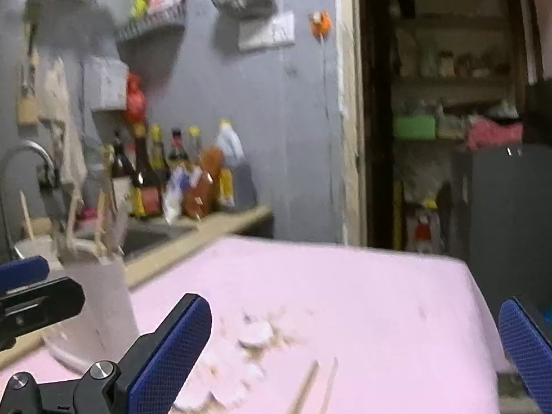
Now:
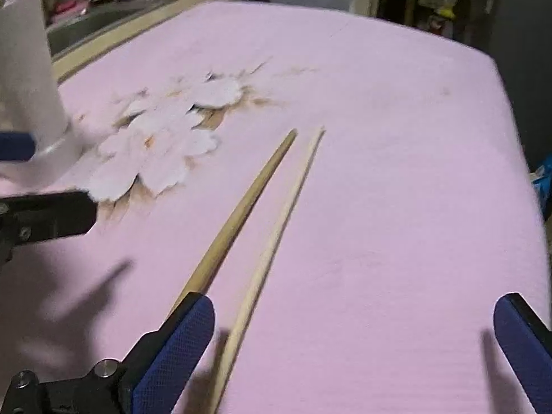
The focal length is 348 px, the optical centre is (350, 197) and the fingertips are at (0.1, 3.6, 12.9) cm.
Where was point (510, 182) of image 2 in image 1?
[481, 390]
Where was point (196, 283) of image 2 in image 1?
out of view
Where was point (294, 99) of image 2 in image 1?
[313, 336]
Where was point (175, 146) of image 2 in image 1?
[233, 374]
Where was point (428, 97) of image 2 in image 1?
[413, 321]
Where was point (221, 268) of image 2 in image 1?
out of view
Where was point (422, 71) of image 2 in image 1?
[407, 297]
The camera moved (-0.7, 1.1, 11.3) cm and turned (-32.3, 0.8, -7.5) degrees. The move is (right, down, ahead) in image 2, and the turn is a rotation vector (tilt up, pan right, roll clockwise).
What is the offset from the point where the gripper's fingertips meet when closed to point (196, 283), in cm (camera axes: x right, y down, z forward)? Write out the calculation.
In image 1: out of view, so can't triangulate
Depth by eye ≈ 13.9 cm
Right of the camera ≈ -6.8 cm
Down from the camera ≈ 3.8 cm
Offset = (right, down, depth) − fingertips = (-6.8, 3.8, 13.9) − (0.1, 3.6, 12.9) = (-6.9, 0.2, 1.0) cm
Between the fingers? no
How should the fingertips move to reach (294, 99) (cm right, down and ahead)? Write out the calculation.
In image 1: (313, 336)
Lens distortion: too large to triangulate
Depth by eye ≈ 26.3 cm
Right of the camera ≈ -4.4 cm
Down from the camera ≈ -7.6 cm
Offset = (right, down, depth) − fingertips = (-4.4, -7.6, 26.3) − (0.1, 3.6, 12.9) = (-4.5, -11.2, 13.4) cm
Between the fingers? no
